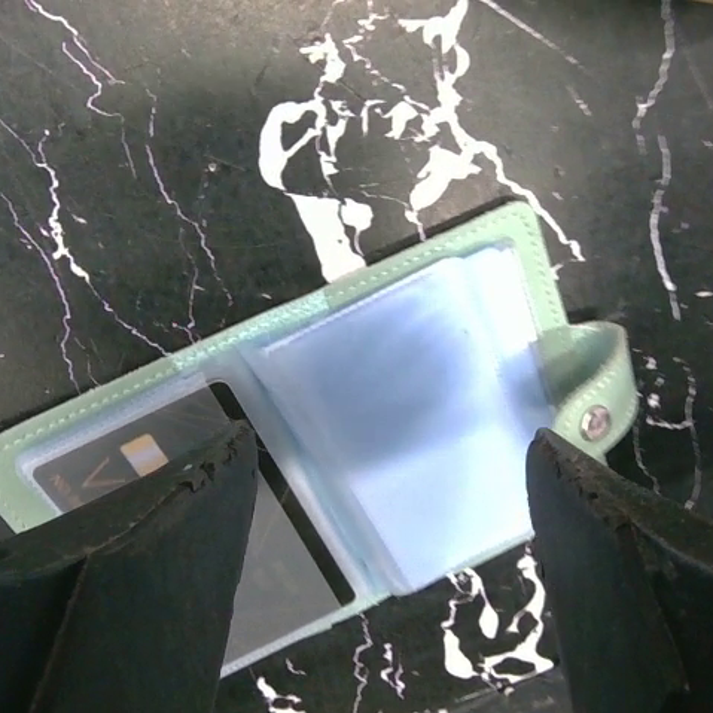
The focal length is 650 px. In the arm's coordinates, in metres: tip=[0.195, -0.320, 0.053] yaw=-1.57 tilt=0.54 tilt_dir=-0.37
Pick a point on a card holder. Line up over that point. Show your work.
Card holder: at (399, 378)
Where the gripper would land: (370, 398)
Offset right in the picture ≈ 0.008 m
Offset up in the picture ≈ 0.005 m
Picture right, in the arm's axes = (cos(yaw), sin(yaw)) = (cos(-1.57), sin(-1.57)) = (0.001, -1.000)
Picture up, in the arm's axes = (-sin(yaw), cos(yaw)) = (1.000, 0.001)
Move = offset right · picture right + offset up · picture up = 0.008 · (0.001, -1.000) + 0.005 · (1.000, 0.001) = (0.005, -0.008) m
New position = tip + move = (0.195, -0.320) + (0.005, -0.008) = (0.200, -0.328) m
Distance to move = √(0.005² + (-0.008)²) = 0.009 m
Already lined up (within 0.02 m)? 0.009 < 0.02, so yes
